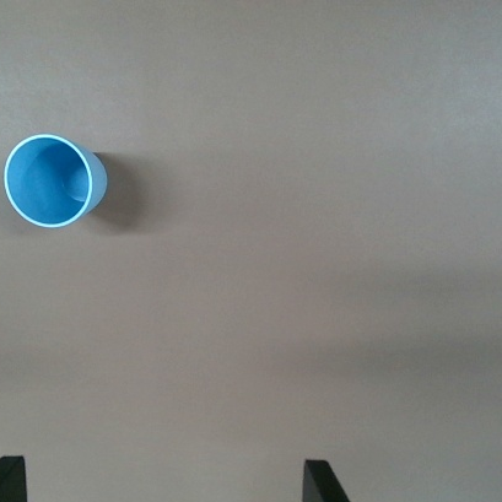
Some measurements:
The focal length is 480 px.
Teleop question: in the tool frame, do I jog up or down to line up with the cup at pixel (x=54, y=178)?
The gripper should go up.
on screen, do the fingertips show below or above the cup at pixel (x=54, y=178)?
The fingertips appear below the cup at pixel (x=54, y=178) in the 2D image.
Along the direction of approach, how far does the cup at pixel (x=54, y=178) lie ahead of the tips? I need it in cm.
Around 35.6 centimeters to go.
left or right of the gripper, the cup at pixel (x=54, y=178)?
Going by the photo, left.
